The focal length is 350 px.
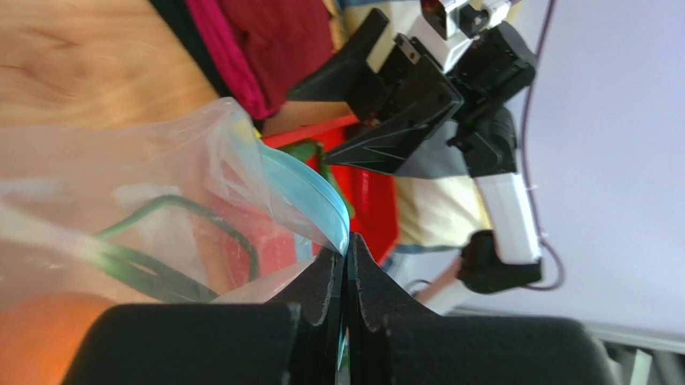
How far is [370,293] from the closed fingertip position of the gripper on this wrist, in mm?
68

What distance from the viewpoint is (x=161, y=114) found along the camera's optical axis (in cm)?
35.4

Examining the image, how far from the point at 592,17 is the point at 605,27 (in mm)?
33

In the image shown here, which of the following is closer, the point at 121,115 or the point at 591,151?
the point at 121,115

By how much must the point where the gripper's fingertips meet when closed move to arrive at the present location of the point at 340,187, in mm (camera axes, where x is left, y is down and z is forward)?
(13, -35, 546)

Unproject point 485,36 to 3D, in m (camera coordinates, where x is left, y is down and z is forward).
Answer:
(-0.133, -0.154, 0.333)

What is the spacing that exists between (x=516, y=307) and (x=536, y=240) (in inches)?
27.92

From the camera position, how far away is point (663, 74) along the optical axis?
685 millimetres

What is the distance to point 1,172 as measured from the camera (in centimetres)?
24.6

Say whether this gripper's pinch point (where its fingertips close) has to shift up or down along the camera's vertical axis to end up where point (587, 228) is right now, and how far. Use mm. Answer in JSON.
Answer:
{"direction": "down", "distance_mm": 66}

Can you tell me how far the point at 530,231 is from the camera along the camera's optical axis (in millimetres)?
471

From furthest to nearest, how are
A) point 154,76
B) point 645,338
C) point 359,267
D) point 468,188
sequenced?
1. point 645,338
2. point 468,188
3. point 154,76
4. point 359,267

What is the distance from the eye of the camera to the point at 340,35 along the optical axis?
683mm

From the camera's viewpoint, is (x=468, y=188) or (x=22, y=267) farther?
(x=468, y=188)

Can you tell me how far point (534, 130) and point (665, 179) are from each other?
1.001ft

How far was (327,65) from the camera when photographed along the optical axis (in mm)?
338

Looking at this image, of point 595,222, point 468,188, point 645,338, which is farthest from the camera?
point 645,338

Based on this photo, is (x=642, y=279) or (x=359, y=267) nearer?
(x=359, y=267)

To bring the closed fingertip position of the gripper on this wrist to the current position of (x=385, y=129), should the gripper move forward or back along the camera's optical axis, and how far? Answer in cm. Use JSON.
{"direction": "forward", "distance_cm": 15.4}

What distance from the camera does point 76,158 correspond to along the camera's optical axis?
0.939ft

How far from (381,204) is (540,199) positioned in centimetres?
43.7

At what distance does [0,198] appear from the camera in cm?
24.7

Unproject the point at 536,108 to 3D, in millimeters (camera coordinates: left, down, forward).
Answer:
(-430, -198, 784)

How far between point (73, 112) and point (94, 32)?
0.074m

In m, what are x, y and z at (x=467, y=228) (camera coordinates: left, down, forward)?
(-0.285, 0.078, 0.824)

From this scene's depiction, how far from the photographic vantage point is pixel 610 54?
695 millimetres
